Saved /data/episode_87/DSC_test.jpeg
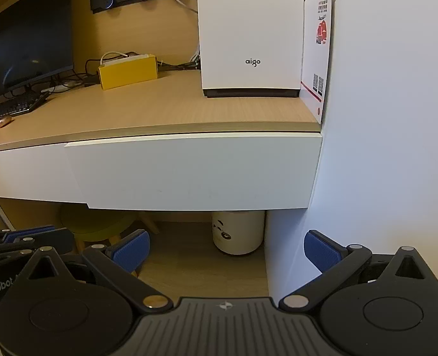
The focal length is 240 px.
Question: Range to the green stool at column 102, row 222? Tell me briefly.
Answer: That's 87.1 centimeters.

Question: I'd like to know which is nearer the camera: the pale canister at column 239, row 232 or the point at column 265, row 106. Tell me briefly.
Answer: The point at column 265, row 106.

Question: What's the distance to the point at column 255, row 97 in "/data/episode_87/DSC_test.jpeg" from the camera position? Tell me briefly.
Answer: It's 45.1 centimeters away.

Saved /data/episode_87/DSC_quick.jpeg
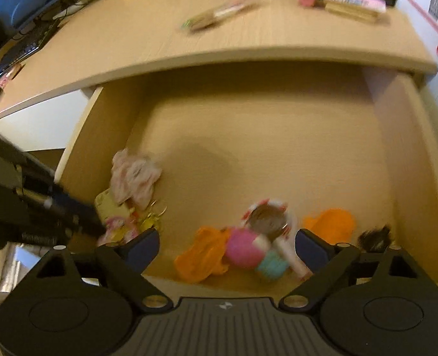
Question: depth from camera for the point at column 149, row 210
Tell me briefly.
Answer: About 27.8 centimeters.

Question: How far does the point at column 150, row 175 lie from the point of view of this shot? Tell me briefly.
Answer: 28.5 centimeters, roughly.

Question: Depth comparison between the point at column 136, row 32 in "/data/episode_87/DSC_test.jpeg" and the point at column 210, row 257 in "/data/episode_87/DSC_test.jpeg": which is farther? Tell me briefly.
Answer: The point at column 210, row 257 in "/data/episode_87/DSC_test.jpeg" is farther.

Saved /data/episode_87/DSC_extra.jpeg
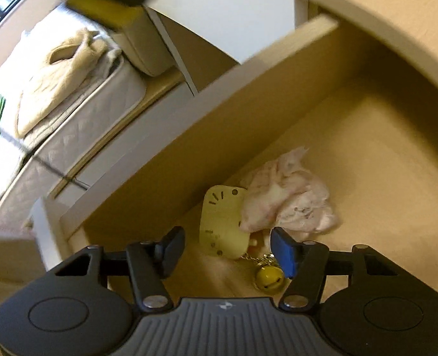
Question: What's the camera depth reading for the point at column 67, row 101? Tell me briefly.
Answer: Approximately 57.5 centimeters.

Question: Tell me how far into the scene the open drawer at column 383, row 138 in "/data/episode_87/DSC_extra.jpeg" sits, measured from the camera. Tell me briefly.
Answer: Looks like 17.0 centimeters.

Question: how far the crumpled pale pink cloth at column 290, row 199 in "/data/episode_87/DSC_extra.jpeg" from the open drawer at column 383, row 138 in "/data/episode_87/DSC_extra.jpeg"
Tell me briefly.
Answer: Close to 10.3 centimeters.

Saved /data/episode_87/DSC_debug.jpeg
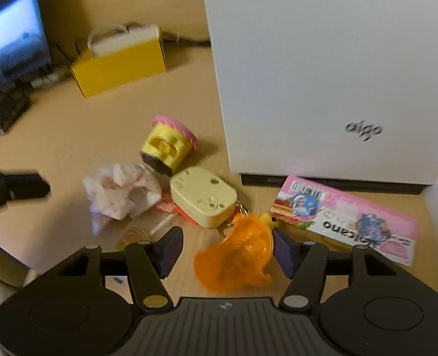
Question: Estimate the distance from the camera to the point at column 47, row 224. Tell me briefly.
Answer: I'd estimate 14.8 centimeters.

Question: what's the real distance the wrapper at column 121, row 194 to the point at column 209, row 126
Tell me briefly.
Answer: Around 9.4 centimeters, point to point.

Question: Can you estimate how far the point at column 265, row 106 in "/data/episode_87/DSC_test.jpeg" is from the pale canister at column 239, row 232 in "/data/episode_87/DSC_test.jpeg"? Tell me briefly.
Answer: About 68.8 centimeters, straight-line.

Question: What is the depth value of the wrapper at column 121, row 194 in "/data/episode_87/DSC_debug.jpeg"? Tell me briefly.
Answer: Approximately 14.8 centimeters.

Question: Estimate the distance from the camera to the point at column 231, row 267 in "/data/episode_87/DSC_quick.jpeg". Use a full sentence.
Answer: The camera is 23.2 centimeters from the point at column 231, row 267 in "/data/episode_87/DSC_quick.jpeg".

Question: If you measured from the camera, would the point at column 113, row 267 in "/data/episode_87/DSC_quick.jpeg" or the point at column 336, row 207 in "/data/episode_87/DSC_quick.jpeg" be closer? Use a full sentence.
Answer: The point at column 113, row 267 in "/data/episode_87/DSC_quick.jpeg" is the nearer one.

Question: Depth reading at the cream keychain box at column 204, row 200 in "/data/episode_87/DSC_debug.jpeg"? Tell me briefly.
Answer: Its depth is about 13.5 centimeters.

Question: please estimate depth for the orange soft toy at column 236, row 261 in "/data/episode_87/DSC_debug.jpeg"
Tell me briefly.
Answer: About 12.0 centimeters from the camera.

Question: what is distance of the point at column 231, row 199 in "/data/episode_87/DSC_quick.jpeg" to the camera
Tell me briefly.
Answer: Roughly 25.6 centimeters.

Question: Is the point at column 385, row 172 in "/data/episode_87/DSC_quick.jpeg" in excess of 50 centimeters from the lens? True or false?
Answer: False

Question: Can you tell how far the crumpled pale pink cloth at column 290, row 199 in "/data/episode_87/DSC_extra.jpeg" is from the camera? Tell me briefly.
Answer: 16.3 centimeters, roughly.

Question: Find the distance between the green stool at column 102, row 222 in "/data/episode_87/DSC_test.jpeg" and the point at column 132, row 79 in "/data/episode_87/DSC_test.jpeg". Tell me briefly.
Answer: Close to 56.1 centimeters.

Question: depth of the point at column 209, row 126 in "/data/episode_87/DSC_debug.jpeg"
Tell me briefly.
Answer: 20.1 centimeters.

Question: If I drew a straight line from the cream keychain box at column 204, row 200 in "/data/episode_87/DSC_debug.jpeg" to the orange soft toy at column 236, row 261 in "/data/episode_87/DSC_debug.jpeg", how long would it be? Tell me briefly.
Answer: My estimate is 3.8 centimeters.

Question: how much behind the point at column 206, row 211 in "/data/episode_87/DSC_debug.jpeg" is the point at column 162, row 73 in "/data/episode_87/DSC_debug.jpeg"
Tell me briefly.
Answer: 15.4 centimeters, approximately.

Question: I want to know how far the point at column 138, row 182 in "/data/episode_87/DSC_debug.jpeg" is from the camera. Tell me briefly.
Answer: Approximately 15.4 centimeters.

